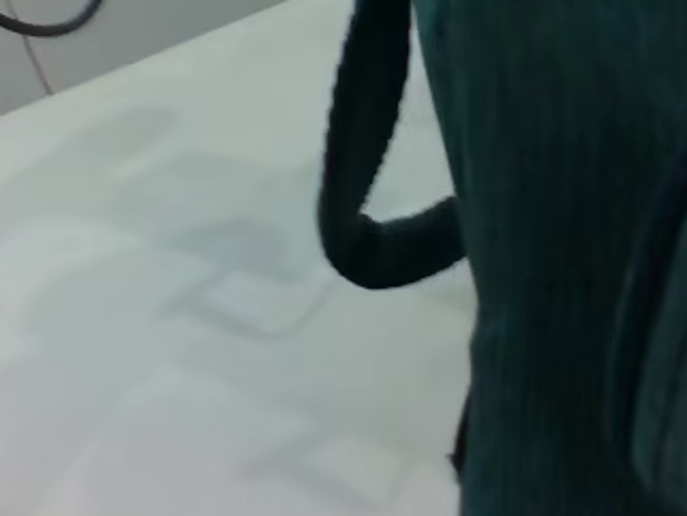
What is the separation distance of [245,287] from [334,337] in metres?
0.058

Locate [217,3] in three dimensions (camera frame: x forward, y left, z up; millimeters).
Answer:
(1311, 129, 260)

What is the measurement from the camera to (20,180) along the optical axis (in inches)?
24.77

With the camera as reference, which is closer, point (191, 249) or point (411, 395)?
point (411, 395)

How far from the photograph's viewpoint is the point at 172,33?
1313mm

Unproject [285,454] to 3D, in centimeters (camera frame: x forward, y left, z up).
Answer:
(39.2, 1.7, -5.9)

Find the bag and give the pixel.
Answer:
(596, 114)

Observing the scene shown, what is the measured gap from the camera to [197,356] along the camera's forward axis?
451 mm

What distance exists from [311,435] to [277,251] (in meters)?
0.118

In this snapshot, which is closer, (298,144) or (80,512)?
(80,512)

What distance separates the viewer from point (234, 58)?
68.9cm

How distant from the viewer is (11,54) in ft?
4.264

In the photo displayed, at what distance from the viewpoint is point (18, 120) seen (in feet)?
2.310

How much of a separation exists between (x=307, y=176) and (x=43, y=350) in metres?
0.132

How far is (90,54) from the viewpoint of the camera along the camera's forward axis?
1.311m

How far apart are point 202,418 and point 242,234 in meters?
0.116

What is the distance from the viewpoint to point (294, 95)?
0.621 metres

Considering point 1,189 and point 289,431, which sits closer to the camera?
point 289,431
